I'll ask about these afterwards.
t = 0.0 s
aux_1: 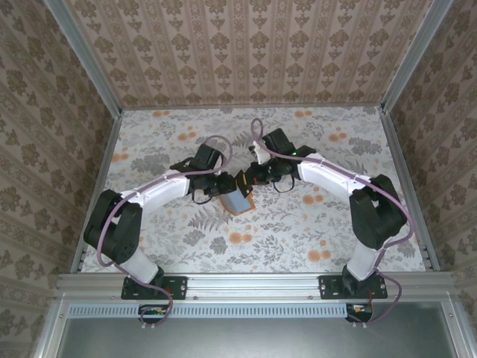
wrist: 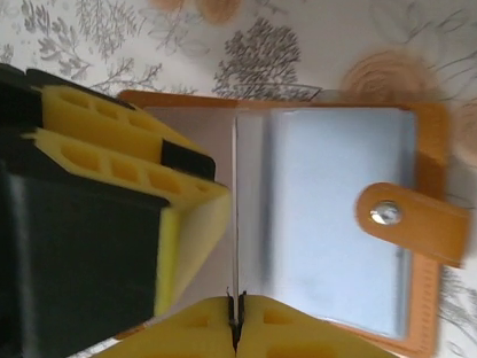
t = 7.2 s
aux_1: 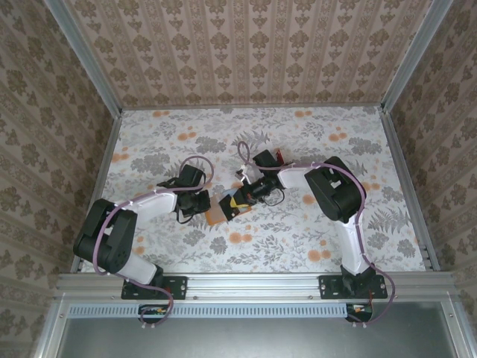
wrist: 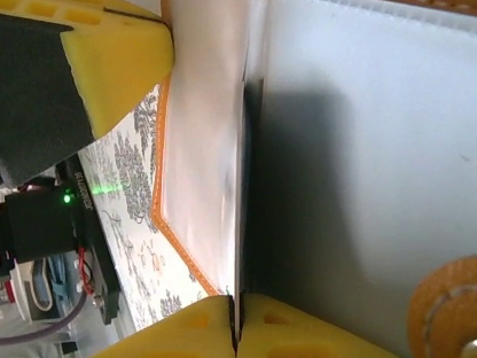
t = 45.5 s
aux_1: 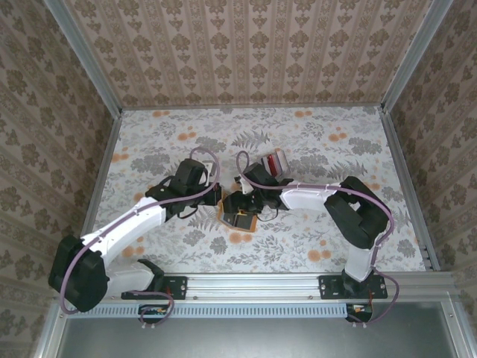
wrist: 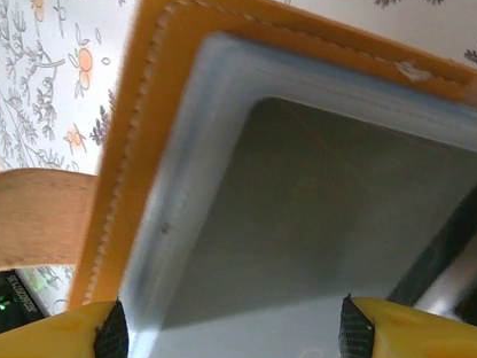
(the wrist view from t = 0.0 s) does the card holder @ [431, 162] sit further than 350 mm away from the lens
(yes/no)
No

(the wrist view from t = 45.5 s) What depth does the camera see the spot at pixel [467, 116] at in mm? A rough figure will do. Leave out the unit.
74

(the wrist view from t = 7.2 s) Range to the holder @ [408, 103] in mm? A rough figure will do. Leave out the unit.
66

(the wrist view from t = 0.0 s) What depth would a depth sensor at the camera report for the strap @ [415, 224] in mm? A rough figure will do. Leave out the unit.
164

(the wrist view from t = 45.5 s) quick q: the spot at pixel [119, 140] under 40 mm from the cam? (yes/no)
No

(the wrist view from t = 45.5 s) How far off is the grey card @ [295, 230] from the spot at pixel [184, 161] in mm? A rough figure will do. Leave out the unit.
26

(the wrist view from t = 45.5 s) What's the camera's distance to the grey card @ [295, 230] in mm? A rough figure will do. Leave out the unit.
84

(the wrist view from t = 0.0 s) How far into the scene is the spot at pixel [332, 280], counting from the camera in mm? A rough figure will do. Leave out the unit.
210

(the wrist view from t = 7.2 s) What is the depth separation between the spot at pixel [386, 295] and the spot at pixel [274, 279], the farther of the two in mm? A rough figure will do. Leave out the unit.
30

